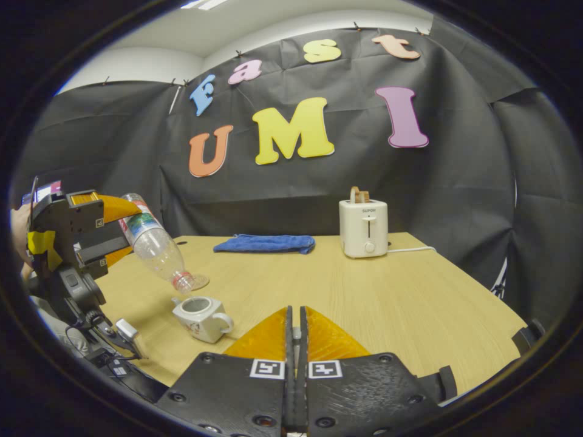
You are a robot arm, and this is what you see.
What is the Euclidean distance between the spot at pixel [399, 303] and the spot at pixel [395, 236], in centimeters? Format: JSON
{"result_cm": 44.9}

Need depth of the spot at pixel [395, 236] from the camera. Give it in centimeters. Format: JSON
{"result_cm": 64.7}

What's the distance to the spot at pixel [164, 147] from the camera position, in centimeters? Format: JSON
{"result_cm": 106.9}

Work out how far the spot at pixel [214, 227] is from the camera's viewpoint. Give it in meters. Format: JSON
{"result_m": 0.955}

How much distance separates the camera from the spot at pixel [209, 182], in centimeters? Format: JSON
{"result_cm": 94.0}

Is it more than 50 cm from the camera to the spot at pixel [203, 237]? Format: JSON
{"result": true}

